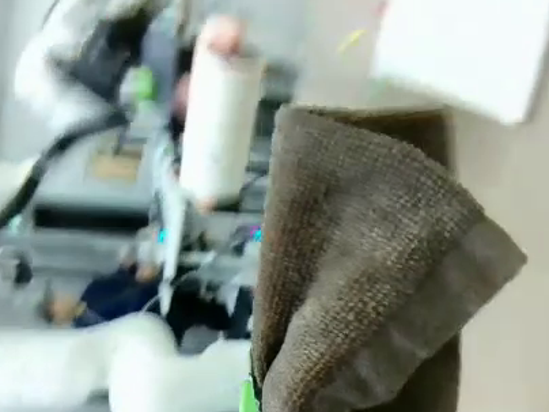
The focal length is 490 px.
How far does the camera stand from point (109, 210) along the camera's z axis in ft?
16.904

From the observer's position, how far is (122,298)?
2.570 m

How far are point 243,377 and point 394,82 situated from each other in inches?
18.12

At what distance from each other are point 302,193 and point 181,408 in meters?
0.613

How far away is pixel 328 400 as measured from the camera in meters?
0.110

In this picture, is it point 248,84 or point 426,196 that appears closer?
point 426,196

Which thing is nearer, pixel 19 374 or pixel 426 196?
pixel 426 196

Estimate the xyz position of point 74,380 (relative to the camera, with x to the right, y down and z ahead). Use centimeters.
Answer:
(-28.9, 24.5, 64.2)

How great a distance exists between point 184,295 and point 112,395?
1836 mm

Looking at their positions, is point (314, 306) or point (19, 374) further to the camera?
point (19, 374)

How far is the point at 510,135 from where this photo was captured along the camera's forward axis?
0.349m

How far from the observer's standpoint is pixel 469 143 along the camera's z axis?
1.296 feet

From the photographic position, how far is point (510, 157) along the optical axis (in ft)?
1.139

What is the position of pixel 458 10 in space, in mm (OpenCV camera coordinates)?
(134, -146, 330)

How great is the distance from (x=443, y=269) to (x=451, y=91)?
0.899ft

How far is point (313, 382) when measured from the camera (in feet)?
0.356

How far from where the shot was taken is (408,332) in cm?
11.2

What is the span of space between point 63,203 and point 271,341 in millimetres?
5375

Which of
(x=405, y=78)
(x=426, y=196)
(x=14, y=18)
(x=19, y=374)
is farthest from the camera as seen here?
(x=14, y=18)

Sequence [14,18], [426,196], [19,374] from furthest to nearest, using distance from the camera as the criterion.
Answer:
[14,18], [19,374], [426,196]

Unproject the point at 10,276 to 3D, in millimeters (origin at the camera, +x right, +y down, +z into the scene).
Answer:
(-1192, 295, 2007)

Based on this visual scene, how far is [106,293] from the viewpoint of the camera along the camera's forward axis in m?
2.597

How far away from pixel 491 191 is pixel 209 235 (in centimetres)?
218.6
